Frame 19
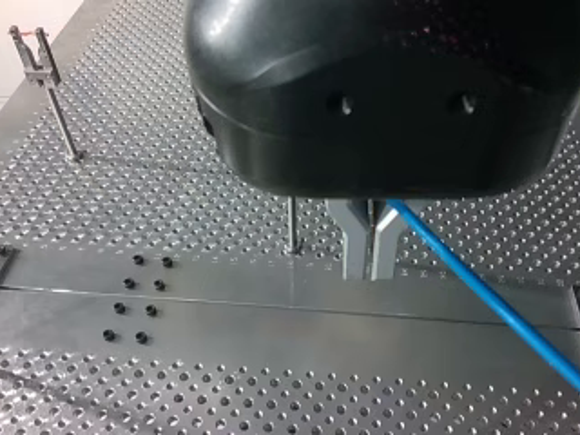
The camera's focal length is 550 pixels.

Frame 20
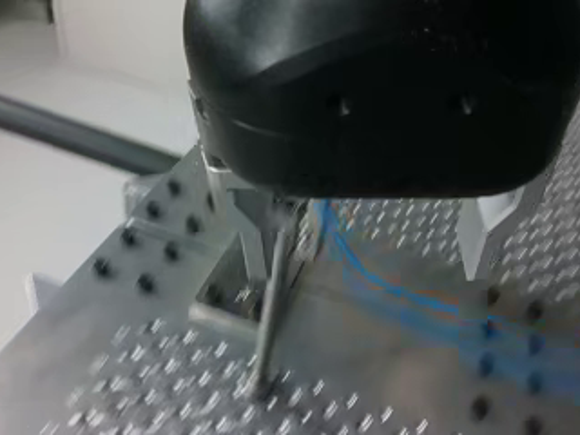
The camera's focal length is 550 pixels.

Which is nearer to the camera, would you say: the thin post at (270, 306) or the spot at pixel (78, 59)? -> the thin post at (270, 306)
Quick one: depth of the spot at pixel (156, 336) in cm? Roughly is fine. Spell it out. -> thirty-two centimetres
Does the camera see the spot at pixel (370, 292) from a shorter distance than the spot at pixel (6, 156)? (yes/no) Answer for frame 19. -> yes
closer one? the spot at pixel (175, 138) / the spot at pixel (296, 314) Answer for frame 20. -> the spot at pixel (296, 314)
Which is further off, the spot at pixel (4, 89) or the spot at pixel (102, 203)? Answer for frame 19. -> the spot at pixel (4, 89)
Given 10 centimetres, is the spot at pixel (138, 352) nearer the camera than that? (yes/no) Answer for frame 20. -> no
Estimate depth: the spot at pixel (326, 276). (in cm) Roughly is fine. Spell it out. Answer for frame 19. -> fifty-seven centimetres
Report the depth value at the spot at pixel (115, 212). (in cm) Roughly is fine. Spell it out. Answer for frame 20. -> one hundred forty-two centimetres
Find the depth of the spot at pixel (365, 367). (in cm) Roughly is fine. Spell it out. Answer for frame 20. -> thirty-two centimetres
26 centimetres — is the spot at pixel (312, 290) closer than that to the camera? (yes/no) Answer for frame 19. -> no
